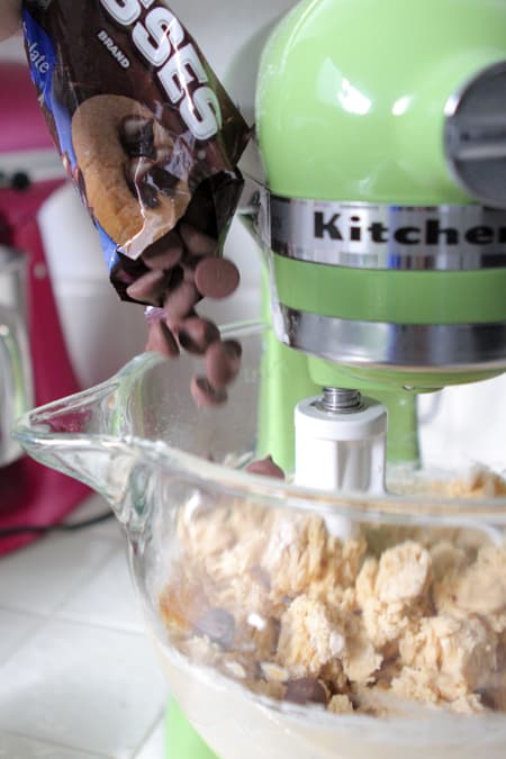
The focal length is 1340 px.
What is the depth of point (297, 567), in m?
0.485
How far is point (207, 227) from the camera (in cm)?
46.3
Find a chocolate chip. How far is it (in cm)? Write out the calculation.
Location: (223, 362)
Opposite edges: (215, 388), (229, 340)
Size in the image = √((229 − 215)² + (388 − 340)²) = 50 px
Physical size ≈ 1.8 cm
Distance = focal length × physical size / size in the image = 1340 × 1.8 / 50 = 48.2 cm
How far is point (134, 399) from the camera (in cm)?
53.0
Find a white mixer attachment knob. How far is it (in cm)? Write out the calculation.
Location: (341, 446)
Opposite edges: (337, 388), (345, 536)
Size in the image = √((345 − 337)² + (536 − 388)²) = 148 px
Physical size ≈ 5.6 cm
Distance = focal length × physical size / size in the image = 1340 × 5.6 / 148 = 50.7 cm
